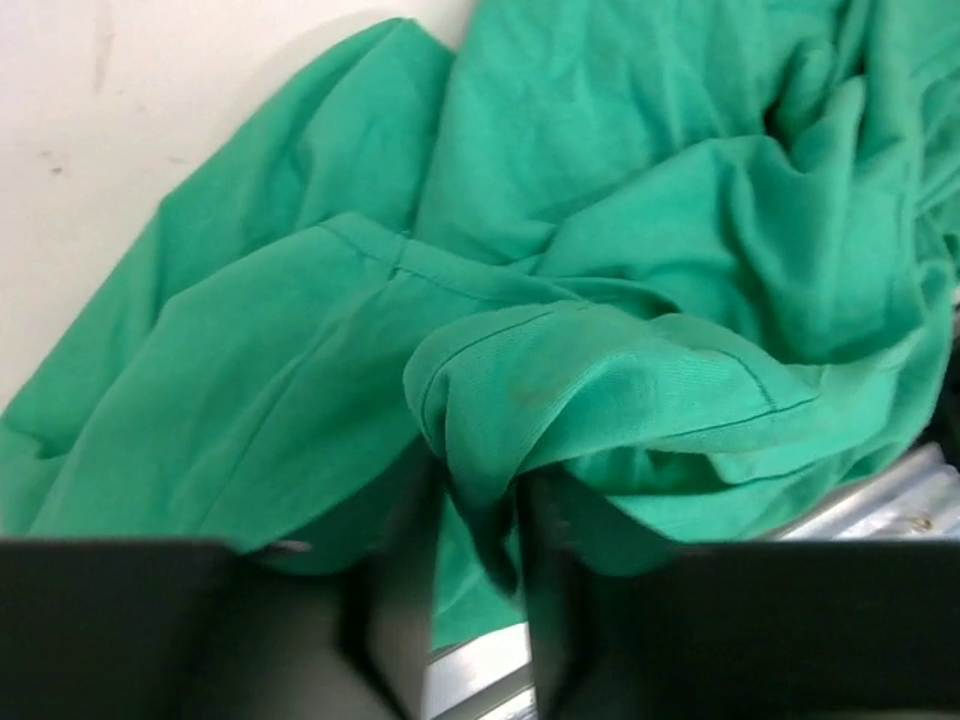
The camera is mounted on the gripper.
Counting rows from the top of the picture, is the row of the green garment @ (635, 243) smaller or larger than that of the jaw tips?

smaller

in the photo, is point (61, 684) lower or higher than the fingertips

lower

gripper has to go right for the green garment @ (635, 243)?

yes

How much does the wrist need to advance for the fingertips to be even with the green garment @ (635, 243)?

roughly 6.7 centimetres

